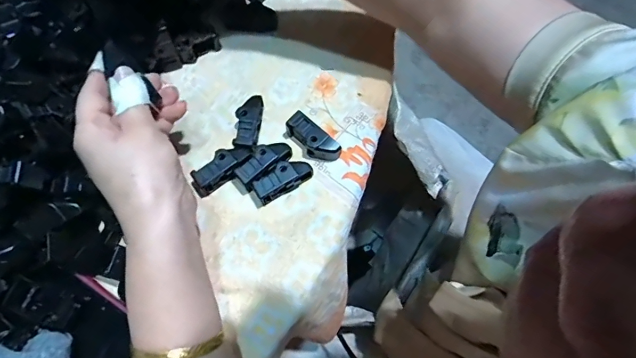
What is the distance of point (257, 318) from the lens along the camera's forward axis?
0.304m

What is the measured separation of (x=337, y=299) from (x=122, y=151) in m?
0.223

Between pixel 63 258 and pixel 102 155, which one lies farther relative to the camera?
pixel 63 258

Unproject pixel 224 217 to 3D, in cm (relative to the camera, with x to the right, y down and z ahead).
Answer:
(-7.6, 3.1, 33.9)

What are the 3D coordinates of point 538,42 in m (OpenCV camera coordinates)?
(0.139, -0.086, 0.262)

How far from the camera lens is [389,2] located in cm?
30.8

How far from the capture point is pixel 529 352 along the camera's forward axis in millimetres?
263

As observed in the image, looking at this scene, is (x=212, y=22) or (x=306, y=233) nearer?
(x=306, y=233)

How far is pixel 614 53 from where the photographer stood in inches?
9.20

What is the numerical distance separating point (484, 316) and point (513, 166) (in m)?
0.108

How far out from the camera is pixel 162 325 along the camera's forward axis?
0.239 meters

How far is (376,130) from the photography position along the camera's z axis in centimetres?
36.8

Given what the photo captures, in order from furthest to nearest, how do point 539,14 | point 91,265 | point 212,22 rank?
1. point 212,22
2. point 91,265
3. point 539,14

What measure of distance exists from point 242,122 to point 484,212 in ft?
0.663

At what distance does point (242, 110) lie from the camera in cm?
34.9

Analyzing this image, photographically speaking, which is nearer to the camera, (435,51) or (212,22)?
(435,51)

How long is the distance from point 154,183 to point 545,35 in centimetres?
25.5

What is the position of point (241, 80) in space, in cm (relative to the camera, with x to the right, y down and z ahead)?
(-7.1, -9.1, 38.6)

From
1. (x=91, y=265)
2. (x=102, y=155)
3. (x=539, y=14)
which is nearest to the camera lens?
(x=102, y=155)

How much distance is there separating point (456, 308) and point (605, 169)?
0.145 meters

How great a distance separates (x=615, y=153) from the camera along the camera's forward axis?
0.720ft

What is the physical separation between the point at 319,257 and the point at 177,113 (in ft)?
0.505

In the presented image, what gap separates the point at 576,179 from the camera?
240 mm
